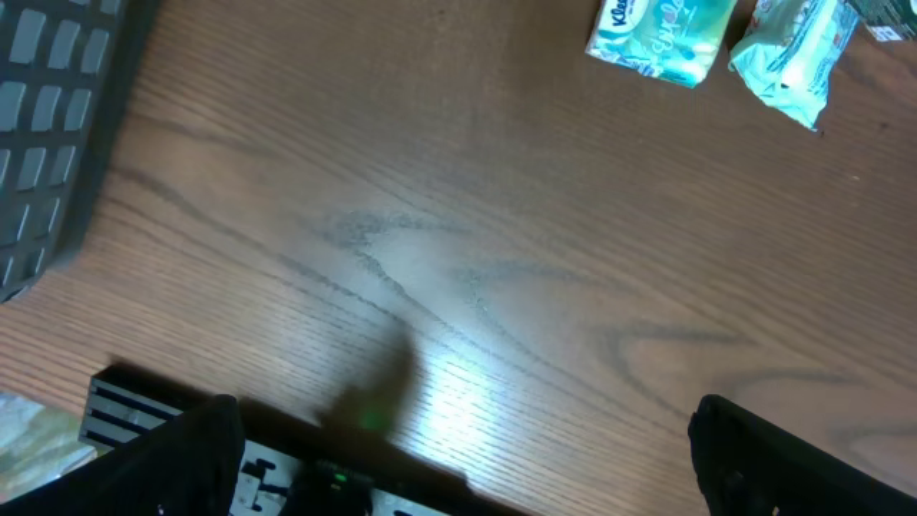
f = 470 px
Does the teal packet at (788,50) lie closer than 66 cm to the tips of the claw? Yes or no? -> yes
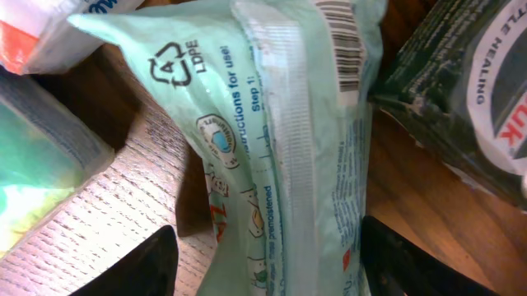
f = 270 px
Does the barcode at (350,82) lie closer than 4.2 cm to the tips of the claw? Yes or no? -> no
